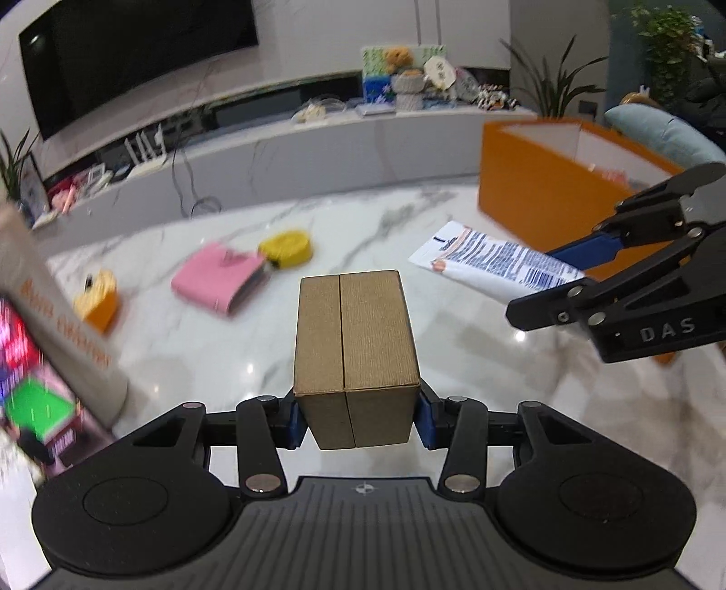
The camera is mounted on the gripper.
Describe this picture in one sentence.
A black gripper holds a brown cardboard box above a white marbled table, while another black gripper on the right holds a white packet with printing on it.
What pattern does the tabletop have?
It is white with grey marble-like veins.
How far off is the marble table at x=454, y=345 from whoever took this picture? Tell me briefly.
0.265 meters from the camera.
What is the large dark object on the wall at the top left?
It looks like a wall-mounted television.
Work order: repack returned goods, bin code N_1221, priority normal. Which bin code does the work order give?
N_1221
